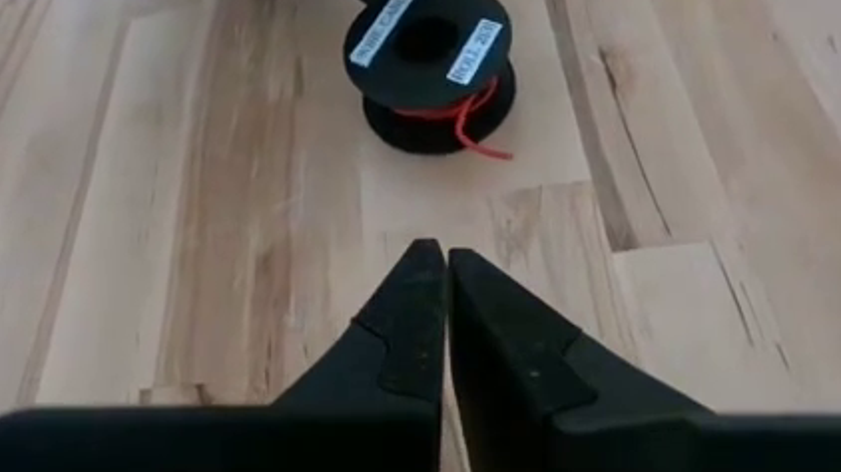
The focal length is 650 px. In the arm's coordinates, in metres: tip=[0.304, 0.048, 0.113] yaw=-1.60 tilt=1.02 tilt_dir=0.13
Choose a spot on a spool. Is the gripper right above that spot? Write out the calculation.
Spool: pixel (429, 36)
Where the gripper would land: (515, 436)
Error right in the image ~ -0.013 m
Error up in the image ~ 0.145 m
Image right, in the arm's axes = (cos(yaw), sin(yaw)) = (cos(-1.60), sin(-1.60)) = (-0.029, -1.000)
Image up, in the arm's axes = (-sin(yaw), cos(yaw)) = (1.000, -0.029)
Move = error right * image right + error up * image up = -0.013 * (-0.029, -1.000) + 0.145 * (1.000, -0.029) = (0.145, 0.009) m
Goal = tip + move = (0.304, 0.048) + (0.145, 0.009) = (0.449, 0.057) m
Length of the move = sqrt(0.145**2 + 0.009**2) = 0.145 m
Lined up (within 0.02 m)? 0.145 >= 0.02, so no
